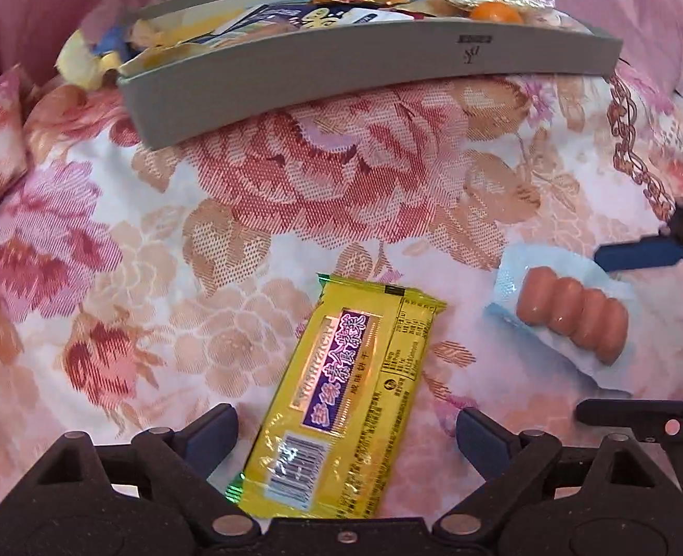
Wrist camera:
The floral bedspread at (134, 273) is further than the yellow bar at (343, 403) by how much? Report lengths in cm. Roughly is fine. Just the number.
=> 2
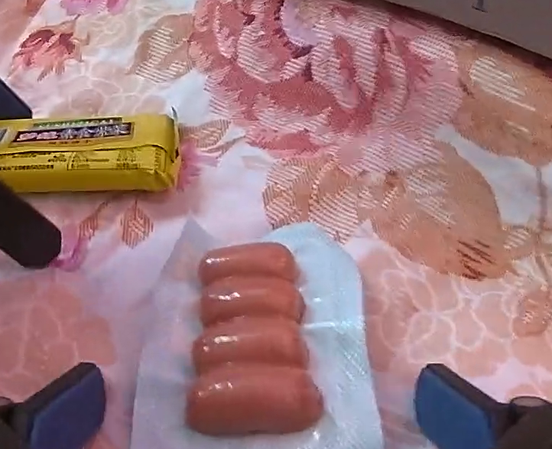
The grey tray at (524, 11) is further than the sausage pack at (255, 356) by how much? Report lengths in cm. Roughly is fine. Just the number.
=> 4
